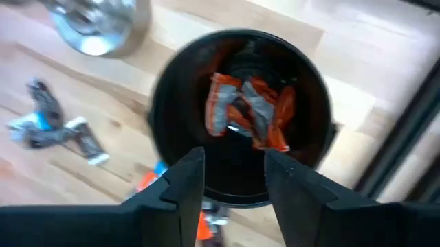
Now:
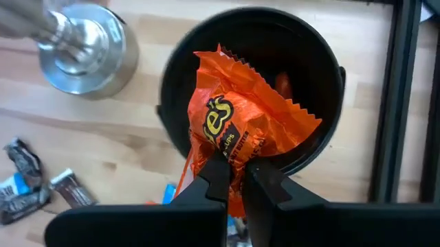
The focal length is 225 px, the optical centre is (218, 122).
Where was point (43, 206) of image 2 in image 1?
[62, 143]
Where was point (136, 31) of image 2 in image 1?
out of view
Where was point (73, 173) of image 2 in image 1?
[85, 123]
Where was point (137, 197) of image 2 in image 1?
[136, 156]
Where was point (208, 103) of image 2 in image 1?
moved
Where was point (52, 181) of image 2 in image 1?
[67, 125]
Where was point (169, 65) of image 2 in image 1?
[162, 76]
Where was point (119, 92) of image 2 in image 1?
[128, 55]
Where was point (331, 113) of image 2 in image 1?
[310, 162]
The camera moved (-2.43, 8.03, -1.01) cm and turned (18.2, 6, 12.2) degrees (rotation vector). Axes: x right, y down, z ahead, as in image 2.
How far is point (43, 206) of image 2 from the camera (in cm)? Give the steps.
In image 1: (62, 143)
Lens distortion: small
Without the rotation = (62, 143) rotated by (-18.2, -6, -12.2) degrees = (21, 269)
Shift in y = 269 - 206 = 63 px
Pixels from centre = 269 - 122 = 147 px
Depth = (focal length × move down - pixels from centre × move ahead) / shift = (225 × 8.03 - 147 × (-1.01)) / 63 = (1806.75 - (-148.47)) / 63 = 1955.22 / 63 = 31.0 cm
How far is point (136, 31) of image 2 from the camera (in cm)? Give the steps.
In image 1: out of view, so can't triangulate
Depth by eye ≈ 32.3 cm
